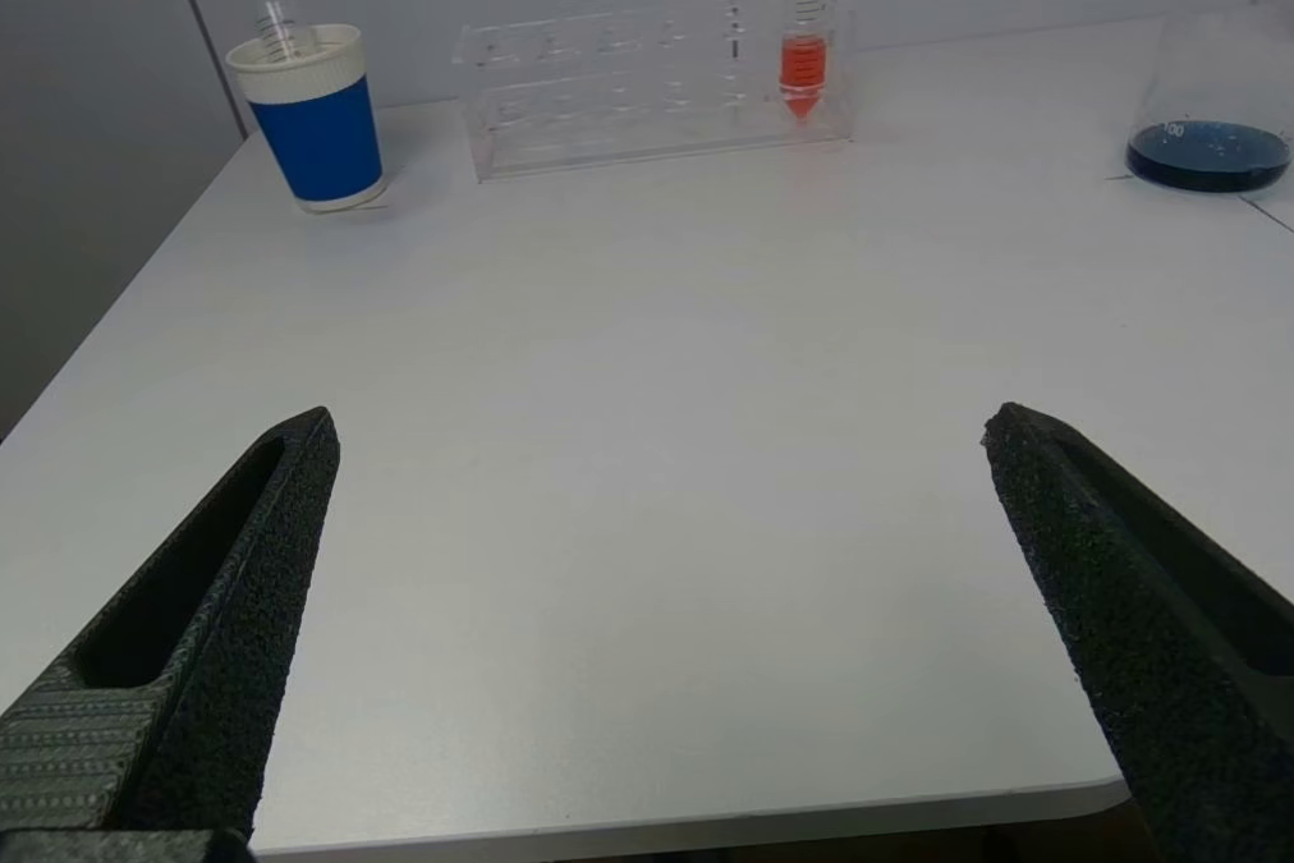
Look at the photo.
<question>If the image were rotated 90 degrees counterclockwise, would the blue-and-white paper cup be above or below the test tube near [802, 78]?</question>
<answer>below</answer>
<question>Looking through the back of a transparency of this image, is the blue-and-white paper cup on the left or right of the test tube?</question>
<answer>right</answer>
